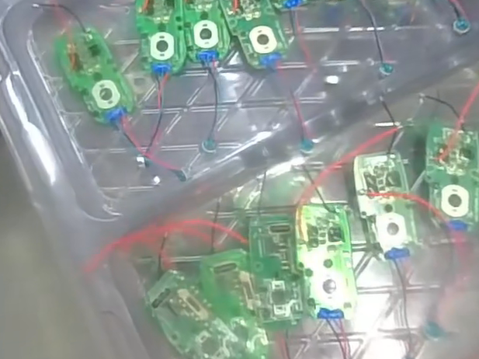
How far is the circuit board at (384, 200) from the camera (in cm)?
19.2
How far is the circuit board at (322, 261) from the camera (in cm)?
18.4
